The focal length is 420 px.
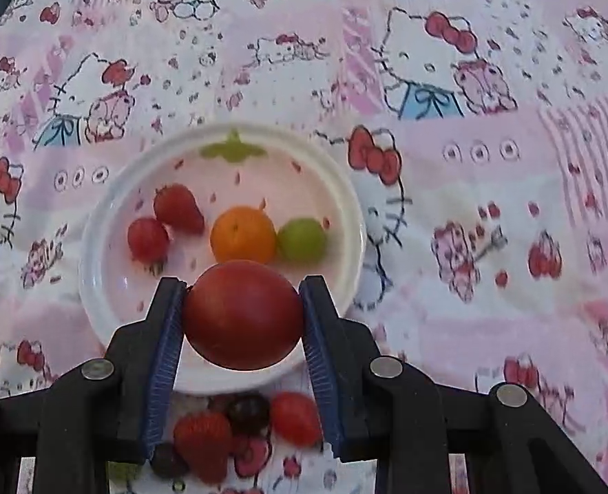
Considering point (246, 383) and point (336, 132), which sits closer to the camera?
point (246, 383)

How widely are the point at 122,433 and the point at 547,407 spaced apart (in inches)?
9.05

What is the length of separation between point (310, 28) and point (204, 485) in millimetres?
386

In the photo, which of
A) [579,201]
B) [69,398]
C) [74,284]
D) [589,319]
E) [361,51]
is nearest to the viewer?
[69,398]

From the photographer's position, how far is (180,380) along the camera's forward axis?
0.240 m

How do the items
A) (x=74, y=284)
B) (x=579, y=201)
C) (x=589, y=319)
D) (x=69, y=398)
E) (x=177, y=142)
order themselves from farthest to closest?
(x=177, y=142) > (x=74, y=284) > (x=579, y=201) > (x=589, y=319) > (x=69, y=398)

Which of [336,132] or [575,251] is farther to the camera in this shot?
[336,132]

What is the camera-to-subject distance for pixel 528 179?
265 millimetres

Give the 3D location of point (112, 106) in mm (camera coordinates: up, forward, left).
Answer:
(123, 338, 171)

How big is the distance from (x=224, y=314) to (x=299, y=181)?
0.207 meters

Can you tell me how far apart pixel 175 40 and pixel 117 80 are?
0.077m

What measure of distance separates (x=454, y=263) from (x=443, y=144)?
8.7cm

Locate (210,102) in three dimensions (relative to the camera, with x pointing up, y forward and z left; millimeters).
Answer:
(121, 336, 78)

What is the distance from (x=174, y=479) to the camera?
0.730 feet

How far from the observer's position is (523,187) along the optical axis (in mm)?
265

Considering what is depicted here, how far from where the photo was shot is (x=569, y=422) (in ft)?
0.640

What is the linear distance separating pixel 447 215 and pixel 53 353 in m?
0.292

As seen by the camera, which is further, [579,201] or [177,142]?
[177,142]

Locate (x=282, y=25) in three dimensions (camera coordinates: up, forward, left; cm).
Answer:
(21.5, 37.5, 1.6)

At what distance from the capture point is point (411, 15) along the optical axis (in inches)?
13.73

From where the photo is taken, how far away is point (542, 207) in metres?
0.257

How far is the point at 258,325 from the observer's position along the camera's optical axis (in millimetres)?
107

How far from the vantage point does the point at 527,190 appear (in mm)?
263
